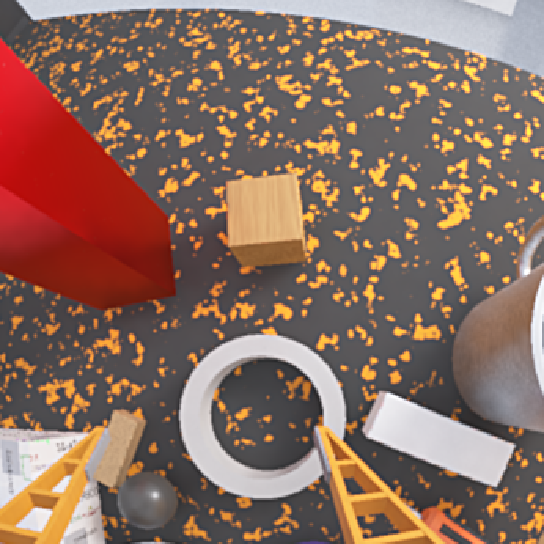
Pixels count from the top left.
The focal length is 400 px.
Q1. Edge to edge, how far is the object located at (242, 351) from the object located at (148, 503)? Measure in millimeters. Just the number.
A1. 26

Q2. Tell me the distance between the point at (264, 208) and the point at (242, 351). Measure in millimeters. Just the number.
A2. 88

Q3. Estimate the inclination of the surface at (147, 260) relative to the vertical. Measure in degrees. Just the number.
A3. 0

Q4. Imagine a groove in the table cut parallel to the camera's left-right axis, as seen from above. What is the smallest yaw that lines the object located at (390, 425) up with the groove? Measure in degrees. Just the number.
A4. 25

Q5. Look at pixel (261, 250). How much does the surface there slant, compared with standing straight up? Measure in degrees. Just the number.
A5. 1

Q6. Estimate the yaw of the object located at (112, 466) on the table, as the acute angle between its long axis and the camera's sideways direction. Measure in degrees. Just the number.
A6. 71

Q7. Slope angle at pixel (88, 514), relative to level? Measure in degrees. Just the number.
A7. 90

